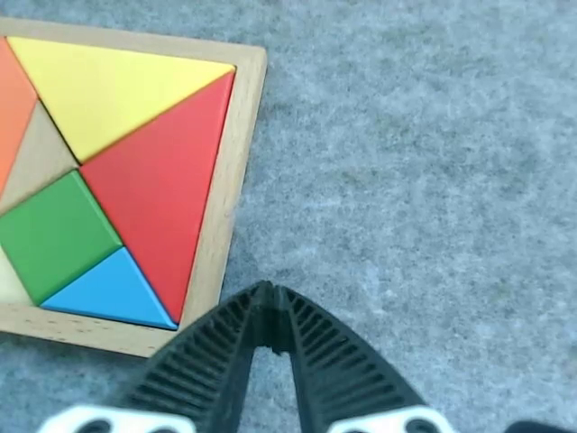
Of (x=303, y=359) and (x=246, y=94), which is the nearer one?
(x=303, y=359)

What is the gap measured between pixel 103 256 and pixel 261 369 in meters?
0.065

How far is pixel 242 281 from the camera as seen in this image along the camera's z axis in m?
0.143

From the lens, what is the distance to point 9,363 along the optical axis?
0.138 meters

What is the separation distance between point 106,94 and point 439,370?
154 mm

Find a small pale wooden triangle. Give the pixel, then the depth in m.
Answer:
[36, 153], 0.148 m

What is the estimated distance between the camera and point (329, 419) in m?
0.075

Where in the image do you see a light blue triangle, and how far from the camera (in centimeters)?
(113, 288), 13.6 centimeters

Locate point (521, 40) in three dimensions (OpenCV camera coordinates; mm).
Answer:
(90, -72, 165)

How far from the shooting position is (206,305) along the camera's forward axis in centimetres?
13.5

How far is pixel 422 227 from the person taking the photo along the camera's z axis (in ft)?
0.482

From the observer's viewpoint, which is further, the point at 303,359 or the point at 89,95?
the point at 89,95

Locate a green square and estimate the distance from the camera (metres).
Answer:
[55, 234], 0.140 metres

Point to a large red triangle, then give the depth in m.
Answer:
(163, 198), 0.143 m

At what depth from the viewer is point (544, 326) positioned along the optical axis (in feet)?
0.451

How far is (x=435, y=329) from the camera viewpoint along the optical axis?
13.8 cm

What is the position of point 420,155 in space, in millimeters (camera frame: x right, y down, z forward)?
(46, -23, 153)

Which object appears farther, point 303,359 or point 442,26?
point 442,26

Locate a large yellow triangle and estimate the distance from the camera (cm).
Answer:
(118, 87), 15.4 cm

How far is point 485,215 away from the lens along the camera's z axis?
0.147 m

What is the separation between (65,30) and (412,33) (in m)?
0.140

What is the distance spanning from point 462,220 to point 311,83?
0.256ft
